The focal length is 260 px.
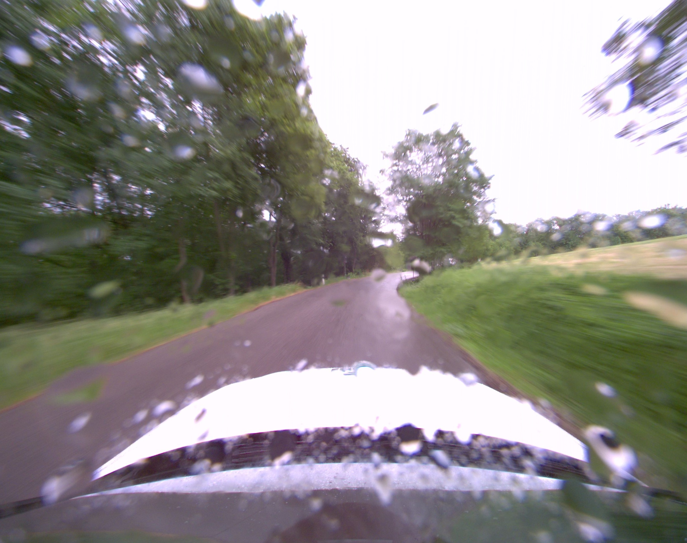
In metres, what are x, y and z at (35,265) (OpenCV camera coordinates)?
(-8.95, -0.12, 7.36)

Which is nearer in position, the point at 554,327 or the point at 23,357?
the point at 23,357

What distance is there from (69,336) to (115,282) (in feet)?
49.1

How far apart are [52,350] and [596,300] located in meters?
9.12

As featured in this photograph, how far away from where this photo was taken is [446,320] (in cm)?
731

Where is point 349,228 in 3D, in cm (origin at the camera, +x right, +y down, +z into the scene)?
(26, -633, 3960)

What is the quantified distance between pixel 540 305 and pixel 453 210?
1358 centimetres

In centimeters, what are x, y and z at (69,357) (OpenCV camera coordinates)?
(-463, 142, 427)

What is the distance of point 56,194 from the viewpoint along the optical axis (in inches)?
260

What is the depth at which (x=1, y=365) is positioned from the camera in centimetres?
363

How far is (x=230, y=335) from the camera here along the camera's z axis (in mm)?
5951

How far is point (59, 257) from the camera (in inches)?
376

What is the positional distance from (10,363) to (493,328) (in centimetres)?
830

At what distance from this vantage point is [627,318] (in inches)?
160

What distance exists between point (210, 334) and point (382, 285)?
16.9m

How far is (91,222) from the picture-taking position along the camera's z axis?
21362mm

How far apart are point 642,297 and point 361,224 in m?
39.2

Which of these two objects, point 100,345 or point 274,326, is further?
point 274,326

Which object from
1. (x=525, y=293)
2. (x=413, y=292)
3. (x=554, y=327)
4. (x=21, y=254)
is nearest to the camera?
(x=554, y=327)

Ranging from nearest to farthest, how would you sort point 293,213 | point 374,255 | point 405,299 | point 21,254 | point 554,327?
1. point 554,327
2. point 21,254
3. point 405,299
4. point 293,213
5. point 374,255

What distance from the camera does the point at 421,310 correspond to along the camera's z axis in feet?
30.3

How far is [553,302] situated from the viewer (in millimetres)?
5006

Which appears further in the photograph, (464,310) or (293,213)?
(293,213)
